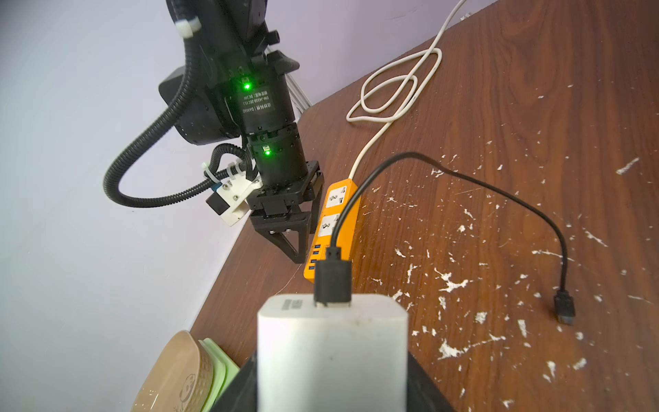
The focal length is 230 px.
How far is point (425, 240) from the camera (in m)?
0.268
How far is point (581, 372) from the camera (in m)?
0.153
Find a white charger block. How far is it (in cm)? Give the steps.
Position in the image: (330, 354)
Endpoints: (257, 353), (407, 353)
Span in the image = 407 - 257 = 150 px
True span ≈ 4.3 cm
Distance from the camera = focal length × true span / span in the image = 230 × 4.3 / 150 = 6.6 cm
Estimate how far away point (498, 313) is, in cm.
19.5
